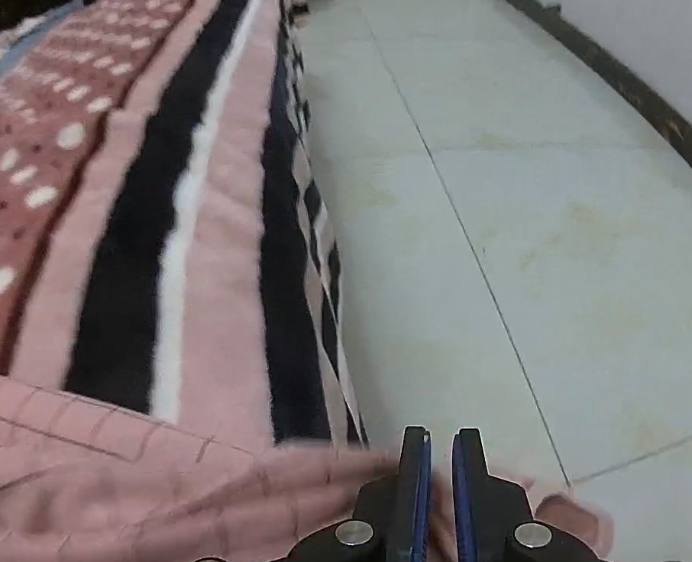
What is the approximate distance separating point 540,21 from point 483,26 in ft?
0.97

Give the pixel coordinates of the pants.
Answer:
(24, 528)

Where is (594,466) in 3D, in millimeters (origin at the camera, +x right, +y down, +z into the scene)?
(365, 276, 590)

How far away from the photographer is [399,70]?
1449 millimetres

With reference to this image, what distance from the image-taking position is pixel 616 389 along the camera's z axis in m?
0.67

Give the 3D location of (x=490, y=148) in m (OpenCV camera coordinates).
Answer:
(0.355, -0.343, 1.122)

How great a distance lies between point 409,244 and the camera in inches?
35.83

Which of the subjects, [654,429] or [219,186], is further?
[654,429]

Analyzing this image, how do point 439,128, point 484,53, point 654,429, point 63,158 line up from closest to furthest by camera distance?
point 63,158 < point 654,429 < point 439,128 < point 484,53

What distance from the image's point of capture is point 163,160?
0.23 m

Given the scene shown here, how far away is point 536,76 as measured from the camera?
1.43m

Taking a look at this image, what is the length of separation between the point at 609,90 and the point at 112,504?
5.832 ft

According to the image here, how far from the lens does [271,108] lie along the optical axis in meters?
0.30

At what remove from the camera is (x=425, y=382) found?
2.334ft

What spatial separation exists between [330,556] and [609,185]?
1179mm

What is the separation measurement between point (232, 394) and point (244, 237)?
0.07 m

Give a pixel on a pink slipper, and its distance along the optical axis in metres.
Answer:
(574, 508), 0.532 metres

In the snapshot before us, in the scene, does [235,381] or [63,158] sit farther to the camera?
[63,158]

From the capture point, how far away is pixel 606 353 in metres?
0.71
